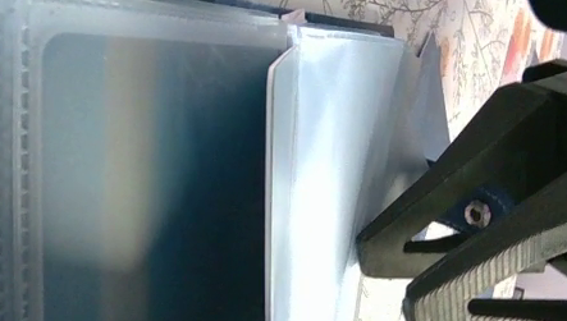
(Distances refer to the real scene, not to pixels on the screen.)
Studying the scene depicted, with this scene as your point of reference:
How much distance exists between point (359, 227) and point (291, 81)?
6.7 centimetres

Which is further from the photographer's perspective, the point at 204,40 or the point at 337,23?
the point at 337,23

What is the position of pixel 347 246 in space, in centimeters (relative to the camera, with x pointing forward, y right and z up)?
(15.9, 1.8, -2.5)

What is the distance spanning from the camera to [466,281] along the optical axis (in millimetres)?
141

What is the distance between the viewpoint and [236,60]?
0.11 meters

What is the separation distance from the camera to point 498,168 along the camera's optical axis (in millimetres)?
174

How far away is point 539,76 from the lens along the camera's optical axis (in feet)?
0.66

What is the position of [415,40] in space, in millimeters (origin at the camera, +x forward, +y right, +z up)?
(202, 47, 43)

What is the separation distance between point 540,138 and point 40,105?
0.15m

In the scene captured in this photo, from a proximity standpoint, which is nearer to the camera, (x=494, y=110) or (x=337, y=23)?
(x=337, y=23)

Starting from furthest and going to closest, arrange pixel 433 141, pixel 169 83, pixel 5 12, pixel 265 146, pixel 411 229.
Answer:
pixel 433 141, pixel 411 229, pixel 265 146, pixel 169 83, pixel 5 12

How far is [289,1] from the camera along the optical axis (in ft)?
0.41

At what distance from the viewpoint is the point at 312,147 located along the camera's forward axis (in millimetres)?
130

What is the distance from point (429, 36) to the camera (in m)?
0.21

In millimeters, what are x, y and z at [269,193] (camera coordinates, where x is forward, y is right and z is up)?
(110, -3, -7)

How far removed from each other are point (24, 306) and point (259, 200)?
0.06 metres

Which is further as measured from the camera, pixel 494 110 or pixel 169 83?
pixel 494 110

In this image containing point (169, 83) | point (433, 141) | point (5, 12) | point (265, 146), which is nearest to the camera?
point (5, 12)

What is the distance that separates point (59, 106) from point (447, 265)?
10.6 cm

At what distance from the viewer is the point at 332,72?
0.433ft

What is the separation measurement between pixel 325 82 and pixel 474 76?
187mm

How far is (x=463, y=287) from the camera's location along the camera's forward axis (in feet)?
0.46

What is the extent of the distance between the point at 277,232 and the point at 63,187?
0.05 m
